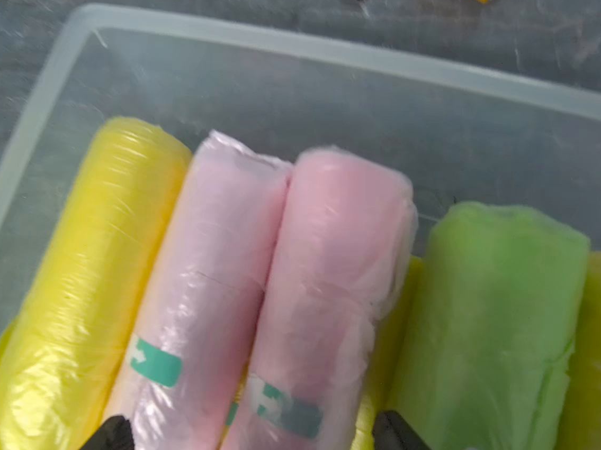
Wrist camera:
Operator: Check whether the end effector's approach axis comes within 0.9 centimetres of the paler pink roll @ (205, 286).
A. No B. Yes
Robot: A
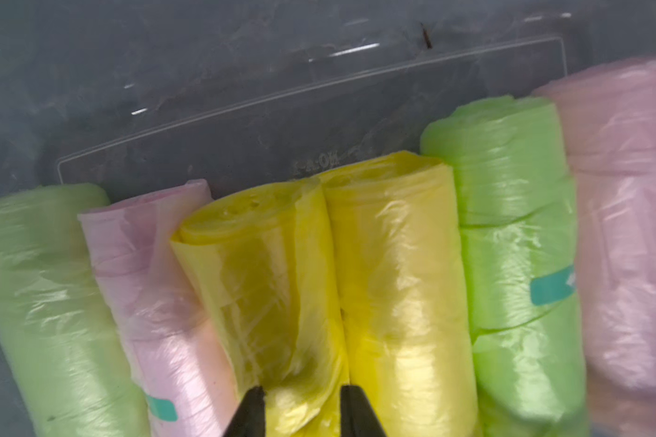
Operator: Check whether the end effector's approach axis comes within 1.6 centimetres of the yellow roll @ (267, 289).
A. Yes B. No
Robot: B
